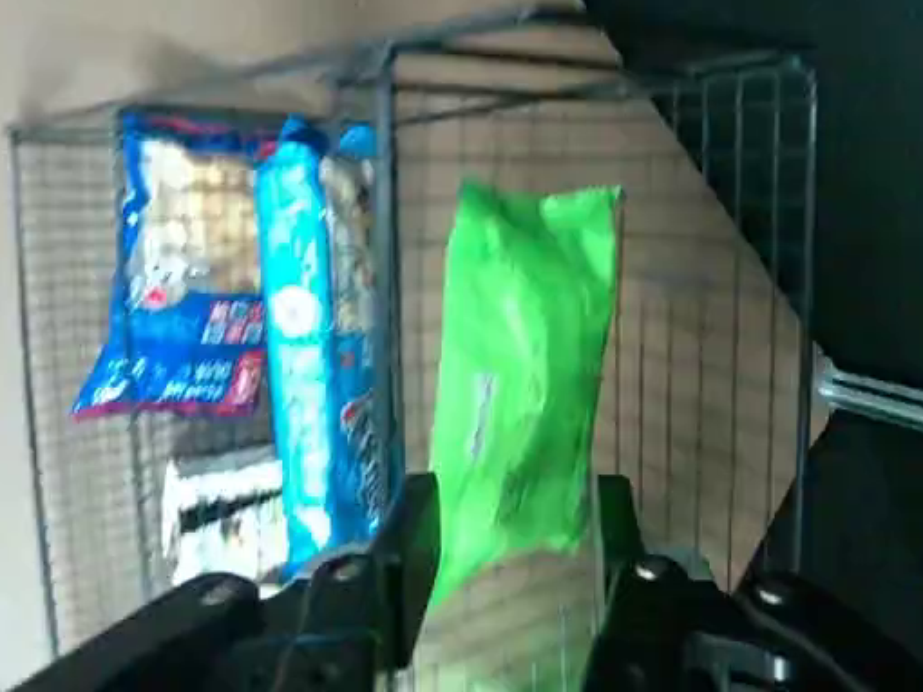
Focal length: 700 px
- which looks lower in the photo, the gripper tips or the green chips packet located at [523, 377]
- The gripper tips.
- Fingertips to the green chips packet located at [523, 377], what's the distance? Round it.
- 4 cm.
